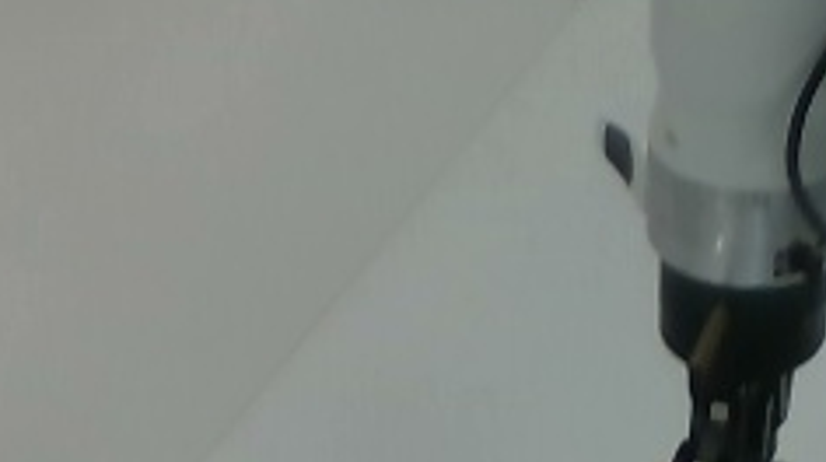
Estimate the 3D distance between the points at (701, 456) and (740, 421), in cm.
2.5
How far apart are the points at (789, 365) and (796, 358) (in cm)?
0.4
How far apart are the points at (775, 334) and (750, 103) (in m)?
0.117
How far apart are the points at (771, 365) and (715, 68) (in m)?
0.150
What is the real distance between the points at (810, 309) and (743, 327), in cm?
3.1
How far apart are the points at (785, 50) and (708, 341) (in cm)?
14.7
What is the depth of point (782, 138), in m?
0.828
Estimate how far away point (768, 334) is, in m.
0.895
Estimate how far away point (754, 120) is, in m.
0.823
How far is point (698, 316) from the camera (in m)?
0.897
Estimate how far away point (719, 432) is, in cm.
91.9
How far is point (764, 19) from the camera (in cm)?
79.0
